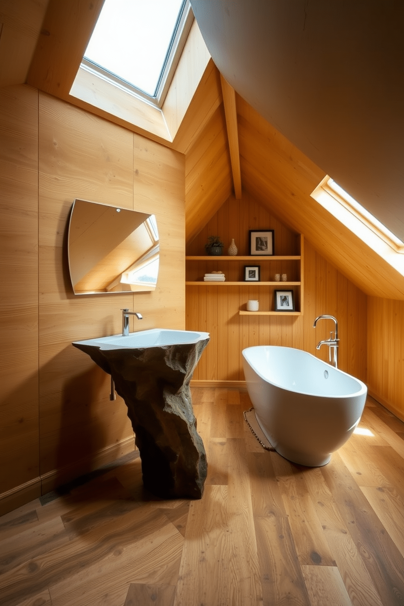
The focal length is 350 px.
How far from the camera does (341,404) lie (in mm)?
2000

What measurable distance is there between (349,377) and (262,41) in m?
2.10

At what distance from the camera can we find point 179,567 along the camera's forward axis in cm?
146

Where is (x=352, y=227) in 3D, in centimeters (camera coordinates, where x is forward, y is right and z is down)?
(273, 117, -59)

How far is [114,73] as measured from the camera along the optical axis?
2.27 metres

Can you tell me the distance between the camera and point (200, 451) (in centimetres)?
204

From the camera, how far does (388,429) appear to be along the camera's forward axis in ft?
9.66

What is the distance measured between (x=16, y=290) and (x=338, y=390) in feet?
7.73

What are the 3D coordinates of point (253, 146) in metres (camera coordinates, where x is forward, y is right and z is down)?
(3.04, 0.44, -1.35)

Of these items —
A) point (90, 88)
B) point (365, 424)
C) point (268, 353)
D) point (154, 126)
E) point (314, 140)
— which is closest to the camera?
point (314, 140)

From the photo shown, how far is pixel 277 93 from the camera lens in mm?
1657

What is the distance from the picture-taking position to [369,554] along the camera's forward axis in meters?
1.53

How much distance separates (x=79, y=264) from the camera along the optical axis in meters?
2.13

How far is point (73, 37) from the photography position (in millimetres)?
1709

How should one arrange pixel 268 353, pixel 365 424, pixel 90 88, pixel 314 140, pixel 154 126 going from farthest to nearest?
1. pixel 268 353
2. pixel 365 424
3. pixel 154 126
4. pixel 90 88
5. pixel 314 140

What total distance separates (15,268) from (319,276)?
10.9 ft

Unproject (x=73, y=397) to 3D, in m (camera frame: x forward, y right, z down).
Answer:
(2.15, -0.78, 0.58)

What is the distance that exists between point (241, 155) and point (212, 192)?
471 millimetres

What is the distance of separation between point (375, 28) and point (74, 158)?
1720 mm

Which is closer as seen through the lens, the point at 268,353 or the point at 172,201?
the point at 172,201

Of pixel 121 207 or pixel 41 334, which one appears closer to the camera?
pixel 41 334

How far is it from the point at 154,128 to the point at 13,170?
112cm

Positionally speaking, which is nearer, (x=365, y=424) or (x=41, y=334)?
(x=41, y=334)
